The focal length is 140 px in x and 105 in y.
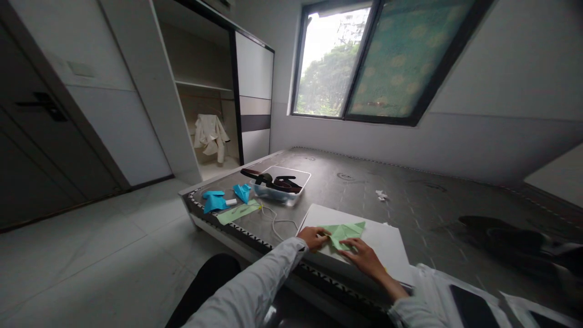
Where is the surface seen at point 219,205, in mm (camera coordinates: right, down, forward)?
(-354, 318, 740)

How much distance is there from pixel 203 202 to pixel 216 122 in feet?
3.466

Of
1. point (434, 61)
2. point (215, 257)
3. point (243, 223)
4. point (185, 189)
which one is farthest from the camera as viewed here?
point (434, 61)

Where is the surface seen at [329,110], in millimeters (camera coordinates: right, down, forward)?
(719, -1127, 2435)

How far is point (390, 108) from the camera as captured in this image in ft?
4.510

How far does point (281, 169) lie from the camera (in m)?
1.051

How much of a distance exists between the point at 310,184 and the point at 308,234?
57.9cm

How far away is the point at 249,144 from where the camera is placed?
1.772m

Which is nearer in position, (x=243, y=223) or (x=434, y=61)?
(x=243, y=223)

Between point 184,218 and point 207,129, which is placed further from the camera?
point 207,129

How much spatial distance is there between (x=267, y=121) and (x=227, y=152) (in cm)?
90.7

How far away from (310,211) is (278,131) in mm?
1600

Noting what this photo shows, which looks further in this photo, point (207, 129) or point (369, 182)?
point (207, 129)

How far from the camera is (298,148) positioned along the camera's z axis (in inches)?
74.98

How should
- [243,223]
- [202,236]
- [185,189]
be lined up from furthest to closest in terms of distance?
[202,236], [185,189], [243,223]

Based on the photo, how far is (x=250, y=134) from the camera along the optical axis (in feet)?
5.609

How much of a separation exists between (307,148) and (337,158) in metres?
0.455

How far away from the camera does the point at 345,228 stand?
53.5cm

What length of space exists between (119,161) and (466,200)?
9.097ft

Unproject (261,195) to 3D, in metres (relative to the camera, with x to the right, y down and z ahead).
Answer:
(-0.154, 0.279, 0.841)

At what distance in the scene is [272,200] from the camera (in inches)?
32.74

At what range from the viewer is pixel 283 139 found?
1.976m

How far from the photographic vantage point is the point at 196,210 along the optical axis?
0.838 meters
